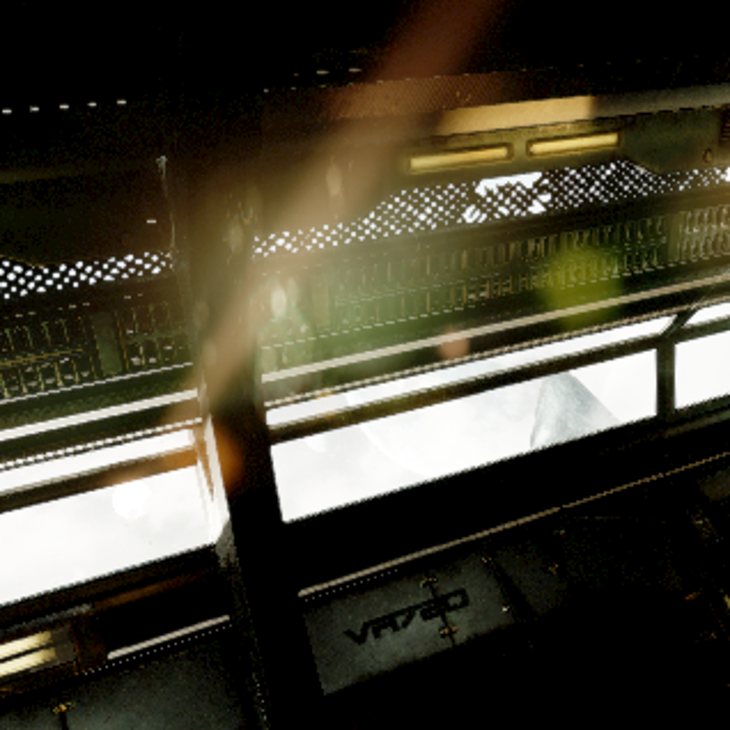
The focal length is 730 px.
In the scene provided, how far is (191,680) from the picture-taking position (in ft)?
15.6

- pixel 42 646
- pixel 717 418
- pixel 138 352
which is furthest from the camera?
pixel 717 418

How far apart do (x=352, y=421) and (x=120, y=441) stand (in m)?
1.54

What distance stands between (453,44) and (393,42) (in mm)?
295

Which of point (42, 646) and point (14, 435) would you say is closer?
point (14, 435)

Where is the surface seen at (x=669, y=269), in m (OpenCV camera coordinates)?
(2.05, -0.64, 4.90)

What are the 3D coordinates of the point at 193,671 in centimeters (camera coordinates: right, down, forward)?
(-111, 200, 480)

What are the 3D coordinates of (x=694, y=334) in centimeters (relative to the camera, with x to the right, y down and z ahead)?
(272, -26, 598)

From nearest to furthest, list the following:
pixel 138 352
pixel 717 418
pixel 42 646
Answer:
pixel 138 352
pixel 42 646
pixel 717 418

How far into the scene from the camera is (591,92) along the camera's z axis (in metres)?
4.11

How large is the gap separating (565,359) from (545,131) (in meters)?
1.92

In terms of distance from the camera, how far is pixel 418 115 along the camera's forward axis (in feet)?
12.4

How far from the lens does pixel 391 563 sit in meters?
5.37

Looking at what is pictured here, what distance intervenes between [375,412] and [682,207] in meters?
2.42

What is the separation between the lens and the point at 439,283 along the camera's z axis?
4262 millimetres

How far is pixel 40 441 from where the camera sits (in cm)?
388

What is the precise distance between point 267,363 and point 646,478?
3.72m

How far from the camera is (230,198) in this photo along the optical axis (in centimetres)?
288

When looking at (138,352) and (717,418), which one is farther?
(717,418)

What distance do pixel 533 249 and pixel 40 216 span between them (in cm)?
270

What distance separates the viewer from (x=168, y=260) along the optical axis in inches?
146

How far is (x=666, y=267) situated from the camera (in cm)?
488

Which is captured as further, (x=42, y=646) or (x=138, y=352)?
(x=42, y=646)
